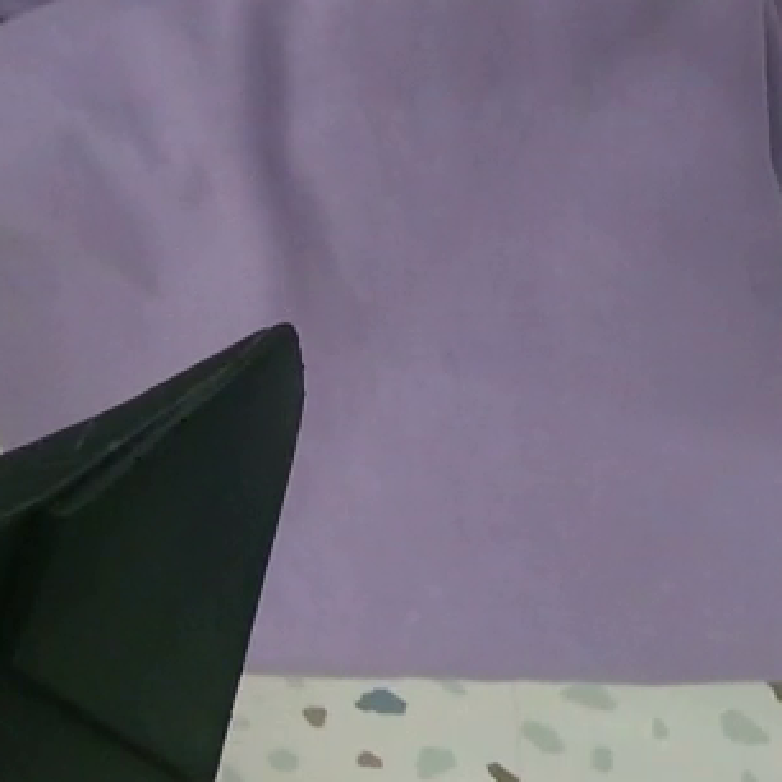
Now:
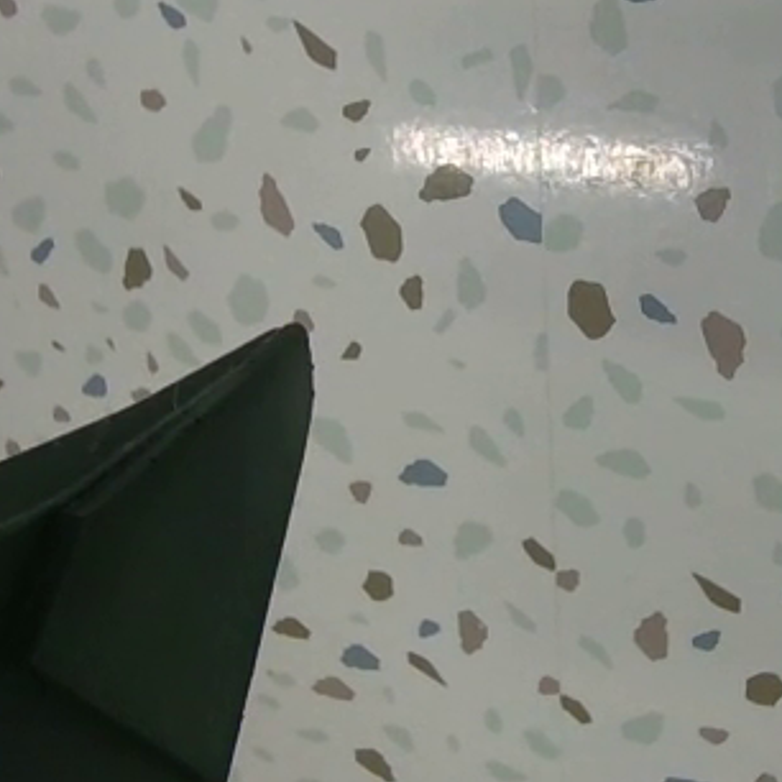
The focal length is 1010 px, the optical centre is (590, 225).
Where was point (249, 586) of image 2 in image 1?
on the gripper
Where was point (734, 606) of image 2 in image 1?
out of view
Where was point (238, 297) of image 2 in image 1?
hidden
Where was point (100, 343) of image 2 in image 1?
hidden
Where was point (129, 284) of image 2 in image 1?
hidden
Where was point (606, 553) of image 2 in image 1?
[574, 777]
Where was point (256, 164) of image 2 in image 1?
hidden
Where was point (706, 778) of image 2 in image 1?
out of view
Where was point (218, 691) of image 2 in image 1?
on the gripper
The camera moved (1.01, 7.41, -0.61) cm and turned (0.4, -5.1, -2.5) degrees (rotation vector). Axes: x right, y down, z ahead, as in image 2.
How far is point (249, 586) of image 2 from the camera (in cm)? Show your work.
Match in image 1: it moves with the camera, so can't triangulate
Depth by eye ≈ 12.1 cm
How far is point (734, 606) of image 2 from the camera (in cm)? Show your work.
Match in image 1: out of view, so can't triangulate
Depth by eye ≈ 31.7 cm
